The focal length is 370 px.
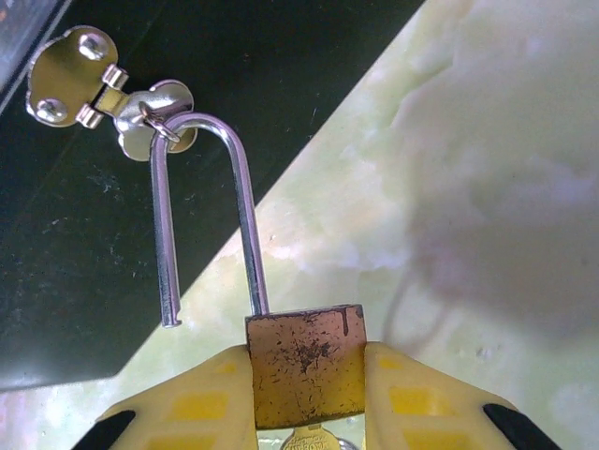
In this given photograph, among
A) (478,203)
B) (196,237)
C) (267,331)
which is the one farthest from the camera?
(196,237)

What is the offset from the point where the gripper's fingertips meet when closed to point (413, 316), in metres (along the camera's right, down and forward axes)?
(0.030, -0.010, 0.012)

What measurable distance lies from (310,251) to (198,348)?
60mm

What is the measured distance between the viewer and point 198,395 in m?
0.070

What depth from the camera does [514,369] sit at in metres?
0.090

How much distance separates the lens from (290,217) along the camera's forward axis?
0.441 feet

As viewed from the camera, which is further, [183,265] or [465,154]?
[183,265]

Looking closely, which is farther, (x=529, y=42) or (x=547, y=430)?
(x=529, y=42)

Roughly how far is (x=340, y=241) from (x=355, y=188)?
0.019 metres

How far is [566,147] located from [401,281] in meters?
0.057

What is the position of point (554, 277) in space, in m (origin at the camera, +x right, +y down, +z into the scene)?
(0.063, 0.013, 0.090)

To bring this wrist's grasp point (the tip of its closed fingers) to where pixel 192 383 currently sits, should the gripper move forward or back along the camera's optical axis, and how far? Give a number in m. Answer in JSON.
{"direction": "back", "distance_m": 0.019}

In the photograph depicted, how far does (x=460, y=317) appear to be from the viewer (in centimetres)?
9.9

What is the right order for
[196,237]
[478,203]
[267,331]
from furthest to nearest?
[196,237] > [478,203] > [267,331]

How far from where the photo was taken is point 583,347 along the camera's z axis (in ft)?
0.277

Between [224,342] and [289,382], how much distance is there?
0.209 ft

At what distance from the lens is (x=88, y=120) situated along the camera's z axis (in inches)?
3.40

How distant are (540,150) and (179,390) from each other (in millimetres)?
107

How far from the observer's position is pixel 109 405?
160mm

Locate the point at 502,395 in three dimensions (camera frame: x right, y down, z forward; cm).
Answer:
(5.0, 4.2, 9.0)

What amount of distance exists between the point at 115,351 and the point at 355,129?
0.430 ft

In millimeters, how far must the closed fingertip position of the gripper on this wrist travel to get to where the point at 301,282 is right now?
37

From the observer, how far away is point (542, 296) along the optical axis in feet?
0.297

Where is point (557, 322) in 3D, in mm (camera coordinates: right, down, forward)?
(62, 24, 88)

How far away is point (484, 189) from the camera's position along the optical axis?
0.338 ft

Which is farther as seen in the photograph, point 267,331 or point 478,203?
point 478,203

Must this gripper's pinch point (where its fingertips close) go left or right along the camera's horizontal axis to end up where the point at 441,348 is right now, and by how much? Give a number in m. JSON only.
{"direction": "right", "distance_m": 0.036}
